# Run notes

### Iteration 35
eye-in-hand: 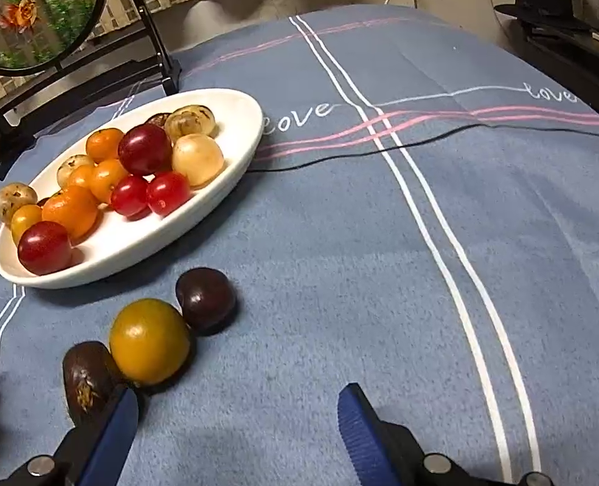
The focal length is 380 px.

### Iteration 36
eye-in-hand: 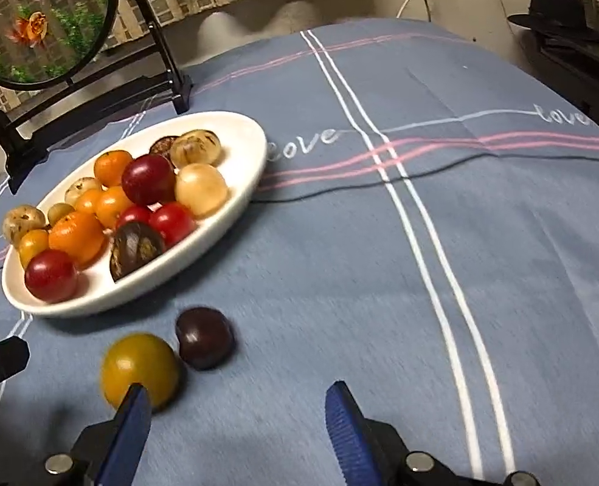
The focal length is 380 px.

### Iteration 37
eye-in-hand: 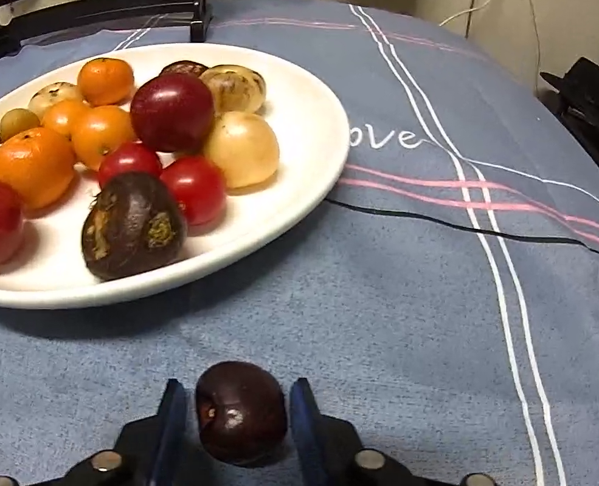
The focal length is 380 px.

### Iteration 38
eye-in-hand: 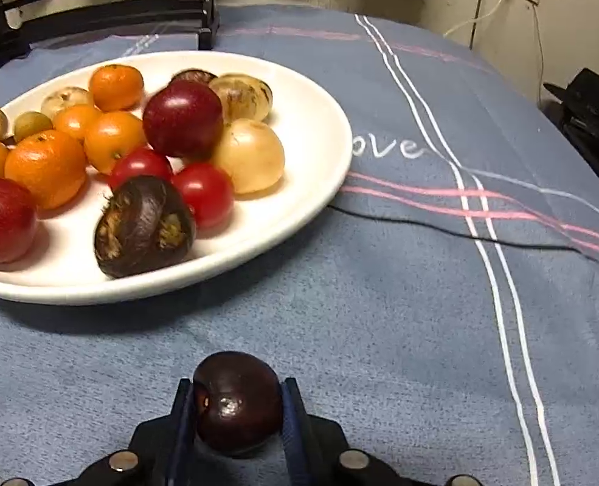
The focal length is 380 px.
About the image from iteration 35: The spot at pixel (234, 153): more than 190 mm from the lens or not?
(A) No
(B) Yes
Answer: (B) Yes
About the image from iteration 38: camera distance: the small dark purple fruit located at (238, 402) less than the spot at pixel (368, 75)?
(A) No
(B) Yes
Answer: (B) Yes
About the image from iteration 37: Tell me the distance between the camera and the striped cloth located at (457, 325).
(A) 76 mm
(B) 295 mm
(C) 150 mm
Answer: (C) 150 mm
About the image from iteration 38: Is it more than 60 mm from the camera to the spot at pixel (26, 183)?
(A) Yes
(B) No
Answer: (A) Yes
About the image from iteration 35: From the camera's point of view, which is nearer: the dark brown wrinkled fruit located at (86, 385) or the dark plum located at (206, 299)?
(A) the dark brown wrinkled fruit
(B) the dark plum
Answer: (A) the dark brown wrinkled fruit
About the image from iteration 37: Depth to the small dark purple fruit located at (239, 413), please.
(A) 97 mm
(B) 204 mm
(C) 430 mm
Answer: (A) 97 mm
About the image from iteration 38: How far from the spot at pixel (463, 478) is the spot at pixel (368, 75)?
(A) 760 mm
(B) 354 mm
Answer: (B) 354 mm
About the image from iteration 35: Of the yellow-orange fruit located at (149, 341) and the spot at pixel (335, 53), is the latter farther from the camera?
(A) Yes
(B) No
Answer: (A) Yes
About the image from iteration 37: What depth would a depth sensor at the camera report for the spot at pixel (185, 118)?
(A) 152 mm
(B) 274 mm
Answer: (A) 152 mm
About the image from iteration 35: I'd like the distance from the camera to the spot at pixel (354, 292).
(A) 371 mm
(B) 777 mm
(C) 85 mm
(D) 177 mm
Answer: (D) 177 mm
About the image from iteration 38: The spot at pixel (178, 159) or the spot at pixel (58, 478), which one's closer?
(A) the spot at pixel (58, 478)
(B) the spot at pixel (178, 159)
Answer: (A) the spot at pixel (58, 478)
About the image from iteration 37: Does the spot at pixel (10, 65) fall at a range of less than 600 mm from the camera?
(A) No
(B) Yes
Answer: (B) Yes
